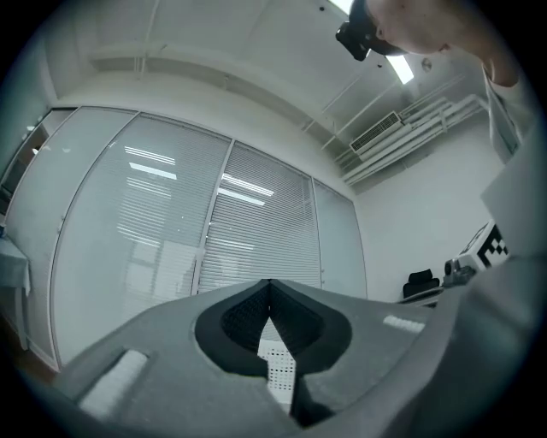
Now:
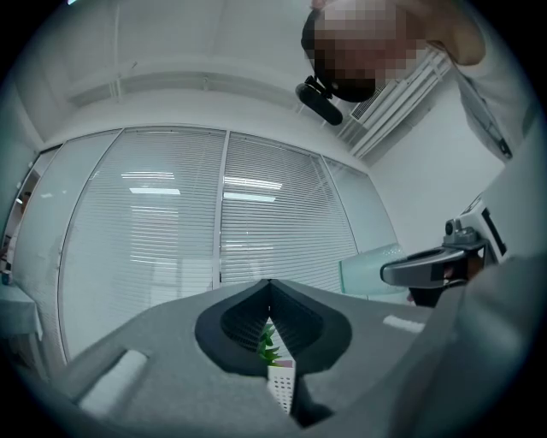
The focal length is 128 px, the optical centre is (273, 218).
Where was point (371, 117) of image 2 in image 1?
[369, 151]
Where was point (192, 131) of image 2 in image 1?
[203, 131]
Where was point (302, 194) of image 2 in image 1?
[284, 210]
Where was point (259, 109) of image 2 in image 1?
[268, 121]
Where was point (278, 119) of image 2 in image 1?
[283, 134]
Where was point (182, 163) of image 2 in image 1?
[188, 162]
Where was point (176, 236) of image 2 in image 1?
[173, 225]
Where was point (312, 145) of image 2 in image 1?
[306, 166]
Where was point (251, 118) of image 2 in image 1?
[258, 129]
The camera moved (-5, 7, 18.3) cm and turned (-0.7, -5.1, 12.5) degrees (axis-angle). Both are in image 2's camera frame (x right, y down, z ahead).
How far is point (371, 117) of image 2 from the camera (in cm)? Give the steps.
Match in image 1: (369, 151)
Lens distortion: too large to triangulate
Depth by eye: about 132.6 cm
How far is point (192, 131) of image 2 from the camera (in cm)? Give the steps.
Match in image 1: (203, 131)
Lens distortion: too large to triangulate
Depth by eye: about 92.1 cm
